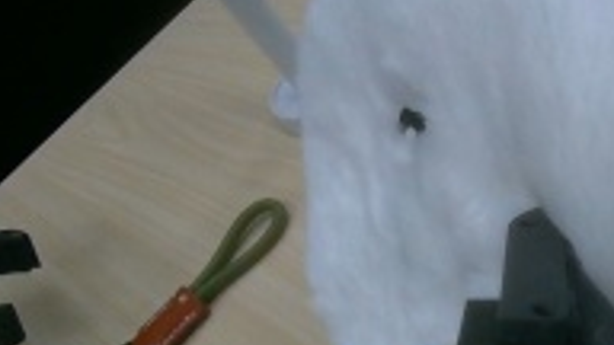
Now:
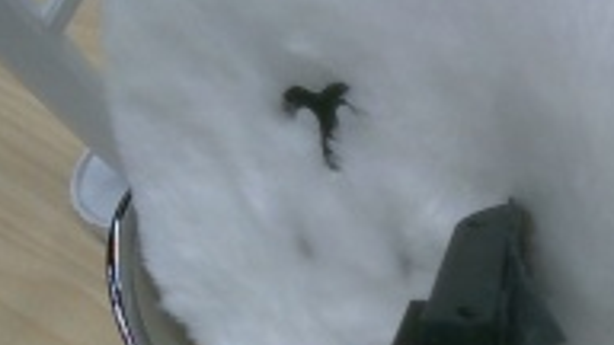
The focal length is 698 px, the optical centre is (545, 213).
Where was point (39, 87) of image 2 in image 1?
[252, 29]
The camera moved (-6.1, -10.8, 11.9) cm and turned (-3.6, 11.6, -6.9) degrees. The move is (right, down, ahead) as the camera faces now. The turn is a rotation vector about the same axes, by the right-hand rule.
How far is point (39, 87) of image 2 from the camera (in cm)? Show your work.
In image 1: (252, 29)
Lens distortion: small
Corrected for the turn = (252, 29) rotated by (3.6, -11.6, 6.9) degrees = (91, -91)
Parallax in y = -91 - 87 = -178 px
Pixels from centre = -91 - 213 = -304 px
Depth = (focal length * move down - pixels from centre * move ahead) / parallax = (698 * (-10.8) - (-304) * 11.9) / (-178) = (-7538.4 - (-3617.6)) / (-178) = -3920.8 / (-178) = 22.0 cm
